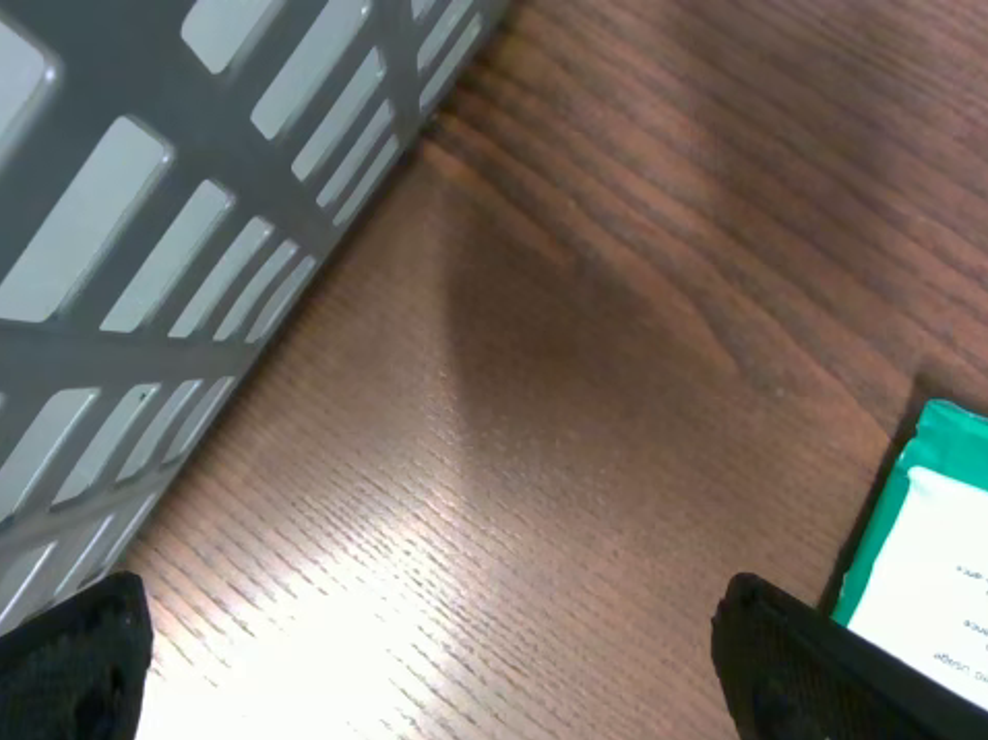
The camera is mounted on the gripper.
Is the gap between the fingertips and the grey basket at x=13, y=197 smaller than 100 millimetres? yes
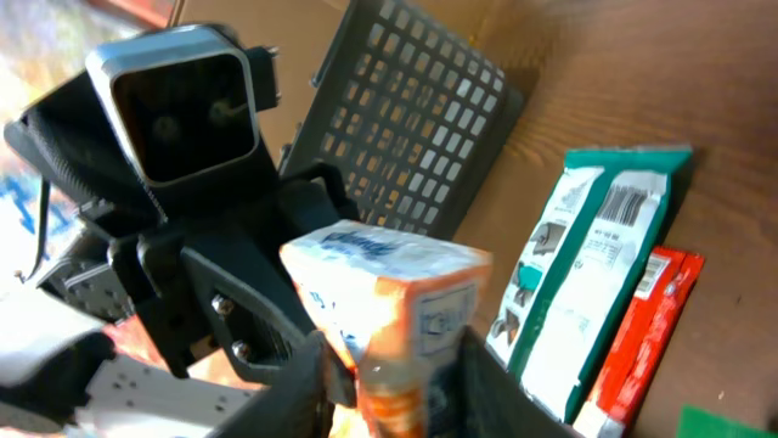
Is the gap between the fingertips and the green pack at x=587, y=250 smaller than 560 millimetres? yes
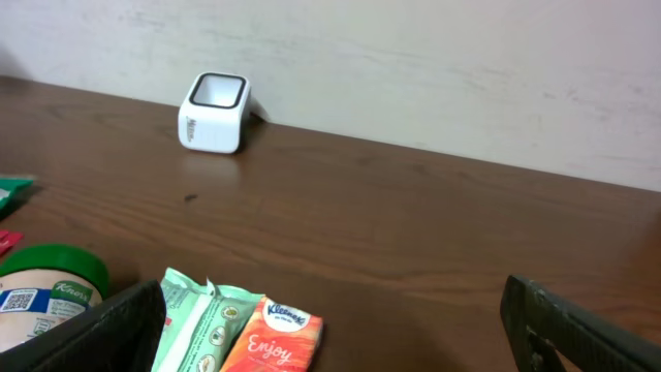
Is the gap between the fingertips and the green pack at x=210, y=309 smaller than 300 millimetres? yes
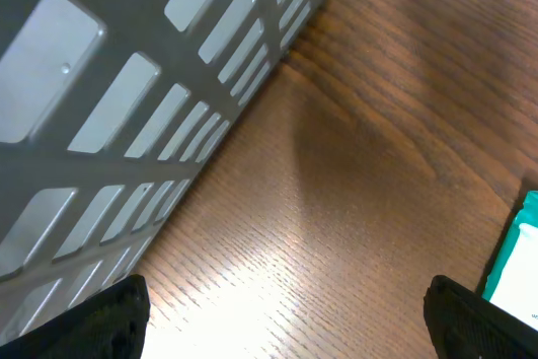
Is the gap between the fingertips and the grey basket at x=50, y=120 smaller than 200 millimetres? yes
